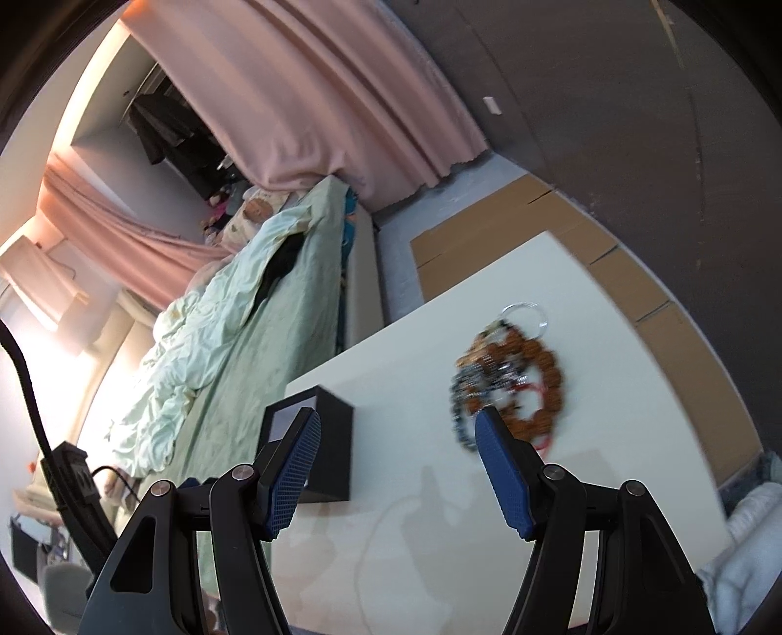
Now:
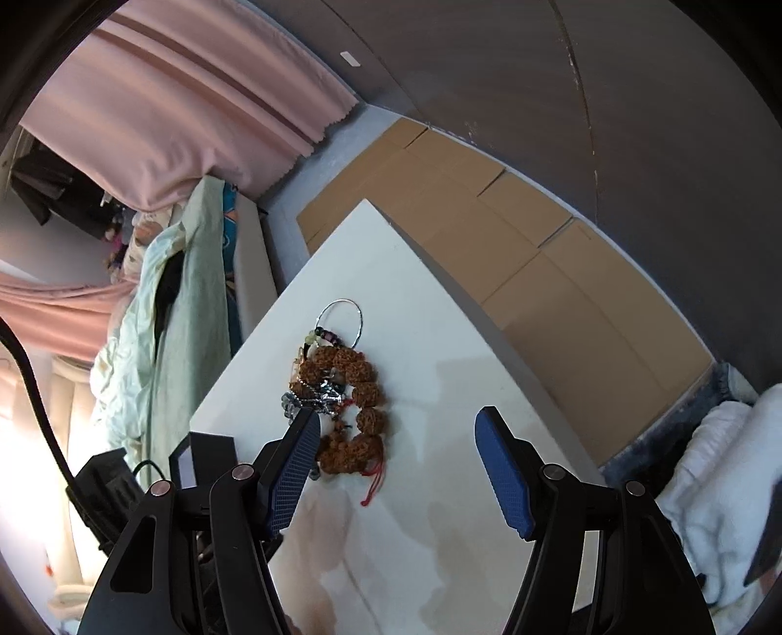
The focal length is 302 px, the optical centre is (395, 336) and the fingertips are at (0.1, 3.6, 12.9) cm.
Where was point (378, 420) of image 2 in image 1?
[559, 400]
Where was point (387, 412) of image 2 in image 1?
[565, 396]
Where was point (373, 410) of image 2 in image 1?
[557, 391]
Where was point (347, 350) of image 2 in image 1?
[535, 341]
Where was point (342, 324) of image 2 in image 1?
[522, 323]
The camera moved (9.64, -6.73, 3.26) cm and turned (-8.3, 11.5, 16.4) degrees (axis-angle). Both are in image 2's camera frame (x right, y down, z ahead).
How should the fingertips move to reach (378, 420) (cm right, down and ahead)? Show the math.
Match in image 1: (559, 400)
Lens distortion: too large to triangulate
Depth ~ 18.9 cm
Right of the camera = (x - centre x) * depth / focal length = (378 - 395) * 18.9 / 302 = -1.1 cm
Down from the camera = (y - centre y) * depth / focal length = (420 - 336) * 18.9 / 302 = 5.3 cm
From the fingertips = (right, down, depth) - fingertips = (-1.1, 5.3, 18.9) - (0.1, 3.6, 12.9) = (-1.2, 1.7, 6.0) cm
If I closed now, would that point be between the fingertips? no
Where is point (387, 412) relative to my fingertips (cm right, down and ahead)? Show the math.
Match in image 1: (565, 396)
Lens distortion: too large to triangulate
Depth ~ 20.0 cm
Right of the camera ~ -0.5 cm
Down from the camera ~ 5.2 cm
From the fingertips = (right, down, depth) - fingertips = (-0.5, 5.2, 20.0) - (0.1, 3.6, 12.9) = (-0.6, 1.6, 7.1) cm
If I closed now, would that point be between the fingertips? no
